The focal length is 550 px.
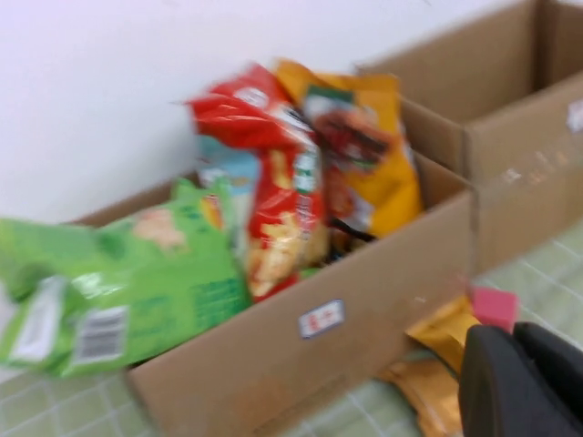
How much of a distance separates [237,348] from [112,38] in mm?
271

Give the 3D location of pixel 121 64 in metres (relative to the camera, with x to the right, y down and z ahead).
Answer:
(-0.140, -0.136, 0.466)

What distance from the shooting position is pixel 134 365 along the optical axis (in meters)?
0.358

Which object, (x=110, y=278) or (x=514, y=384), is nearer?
(x=514, y=384)

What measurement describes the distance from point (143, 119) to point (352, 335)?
0.267m

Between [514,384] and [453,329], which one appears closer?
[514,384]

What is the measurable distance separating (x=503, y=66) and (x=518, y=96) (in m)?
0.060

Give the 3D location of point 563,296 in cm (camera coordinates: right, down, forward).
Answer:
(26.6, 6.8, 53.6)

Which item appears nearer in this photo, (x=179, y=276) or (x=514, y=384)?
(x=514, y=384)

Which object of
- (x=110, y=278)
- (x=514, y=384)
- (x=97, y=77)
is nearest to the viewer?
(x=514, y=384)

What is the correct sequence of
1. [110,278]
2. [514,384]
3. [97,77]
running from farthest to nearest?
[97,77] > [110,278] > [514,384]

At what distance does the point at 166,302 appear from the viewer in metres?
0.344

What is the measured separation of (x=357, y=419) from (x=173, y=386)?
178 millimetres

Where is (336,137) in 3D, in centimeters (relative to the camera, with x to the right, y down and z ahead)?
(3.9, -7.1, 44.0)

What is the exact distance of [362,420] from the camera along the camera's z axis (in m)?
0.466

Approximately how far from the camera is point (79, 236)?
1.130 feet

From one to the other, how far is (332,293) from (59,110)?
276mm

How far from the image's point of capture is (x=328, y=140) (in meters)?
0.445

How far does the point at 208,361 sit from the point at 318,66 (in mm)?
332

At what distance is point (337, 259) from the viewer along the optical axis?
472mm

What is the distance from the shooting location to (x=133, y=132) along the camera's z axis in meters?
0.505

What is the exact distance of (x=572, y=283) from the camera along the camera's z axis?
0.547 m

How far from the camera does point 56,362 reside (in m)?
0.323
